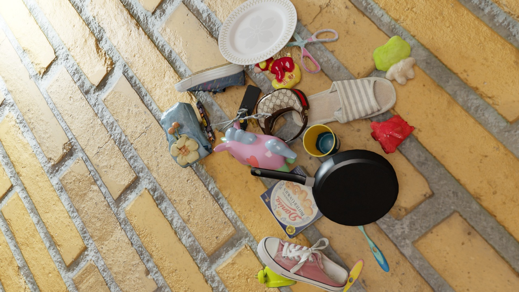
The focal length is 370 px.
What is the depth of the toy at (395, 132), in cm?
87.8
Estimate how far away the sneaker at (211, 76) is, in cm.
111.9
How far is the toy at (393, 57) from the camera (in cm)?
92.2
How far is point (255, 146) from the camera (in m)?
0.929
